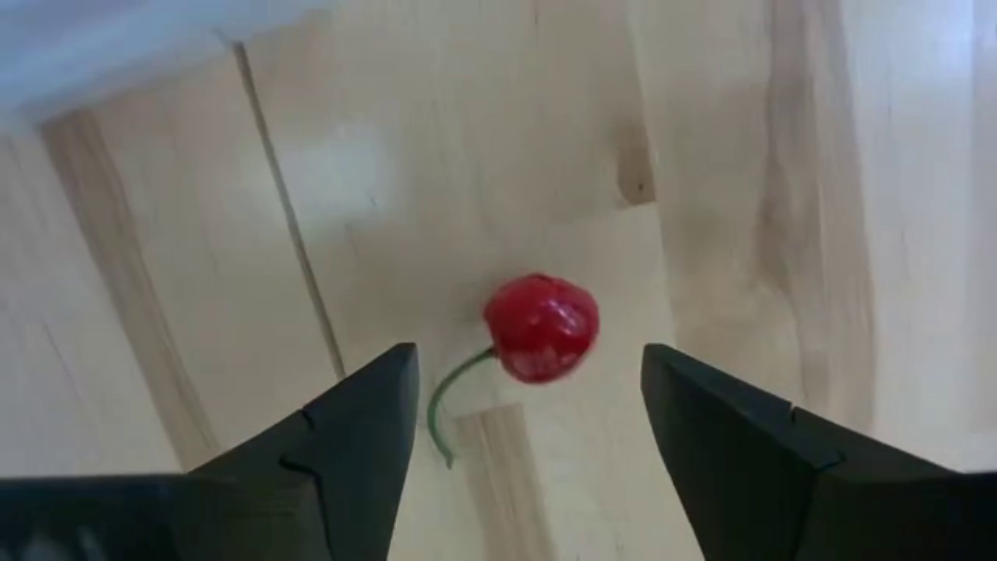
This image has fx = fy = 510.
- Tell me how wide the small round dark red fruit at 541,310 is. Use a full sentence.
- Measured across, the small round dark red fruit at 541,310 comes to 2.5 cm.
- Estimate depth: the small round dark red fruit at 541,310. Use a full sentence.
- From where the picture was taken, the small round dark red fruit at 541,310 is about 11.6 cm away.
